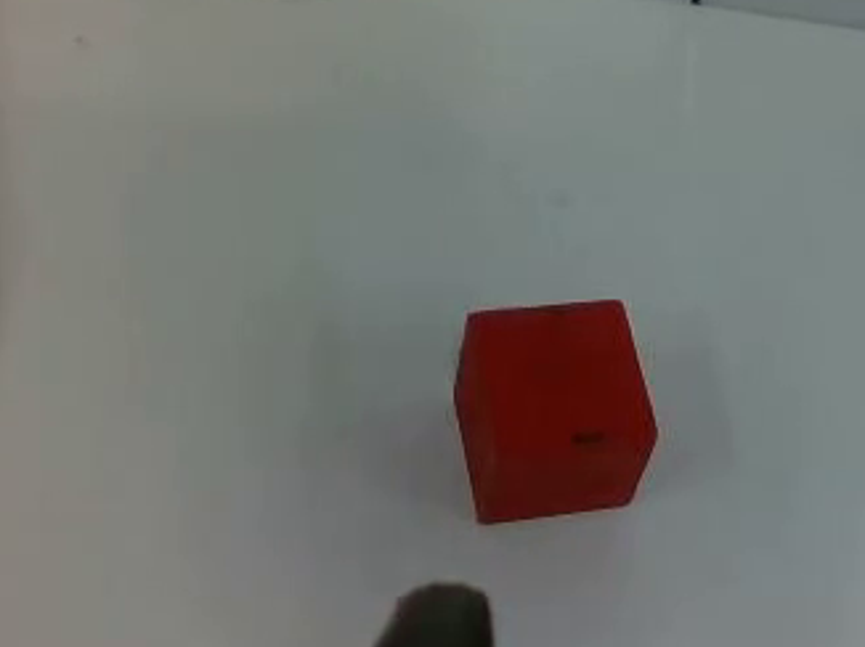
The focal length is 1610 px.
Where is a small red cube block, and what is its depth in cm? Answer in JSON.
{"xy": [555, 414], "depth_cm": 47.6}
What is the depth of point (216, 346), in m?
0.532
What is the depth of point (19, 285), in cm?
53.5
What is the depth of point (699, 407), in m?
0.546
